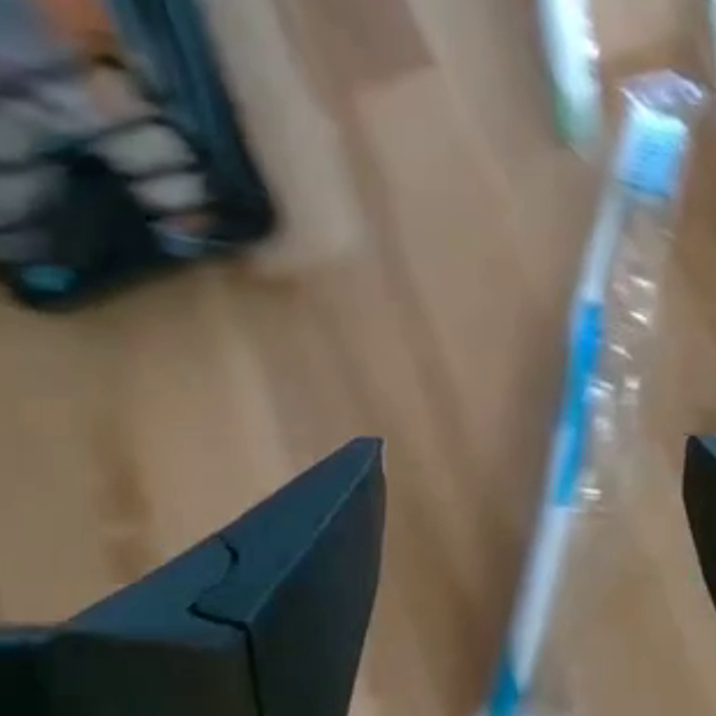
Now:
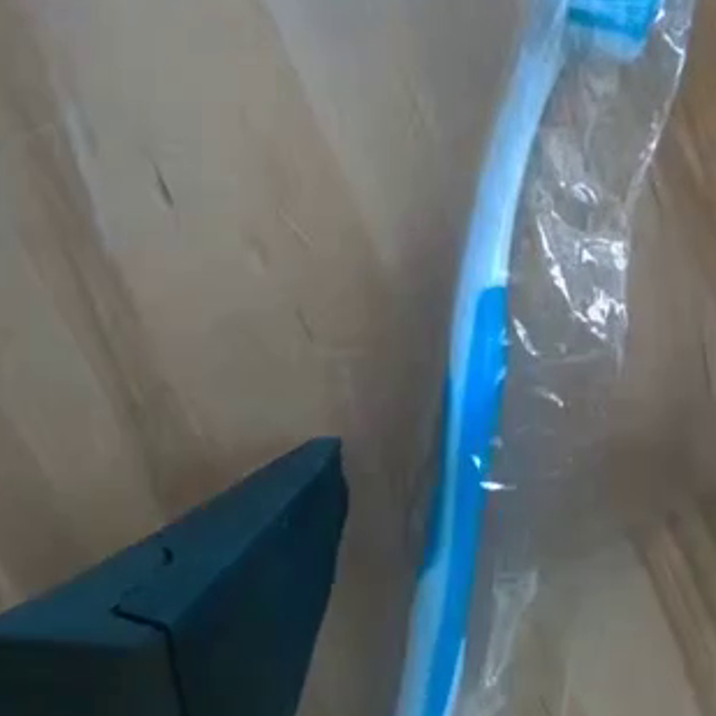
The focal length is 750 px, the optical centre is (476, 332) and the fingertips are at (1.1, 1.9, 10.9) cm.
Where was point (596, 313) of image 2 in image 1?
[642, 316]
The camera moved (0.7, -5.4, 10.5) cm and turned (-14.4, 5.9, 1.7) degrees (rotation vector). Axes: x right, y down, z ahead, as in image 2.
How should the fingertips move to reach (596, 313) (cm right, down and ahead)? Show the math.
Match in image 1: (642, 316)
Lens distortion: small
Corrected for the turn = (642, 316) rotated by (14.4, -5.9, -1.7) degrees = (564, 120)
Disparity in y = 120 - 313 = -193 px
Pixels from centre = 120 - 332 = -212 px
Depth = (focal length · move down - pixels from centre · move ahead) / disparity = (750 · (-5.4) - (-212) · 10.5) / (-193) = (-4050 - (-2226)) / (-193) = -1824 / (-193) = 9.5 cm
Right of the camera = (x - centre x) · depth / focal length = (596 - 476) · 9.5 / 750 = 1.5 cm
Down from the camera = (y - centre y) · depth / focal length = (313 - 332) · 9.5 / 750 = -0.2 cm
From the fingertips = (right, down, depth) - fingertips = (1.5, -0.2, 9.5) - (1.1, 1.9, 10.9) = (0.4, -2.1, -1.4) cm
Between the fingers? no
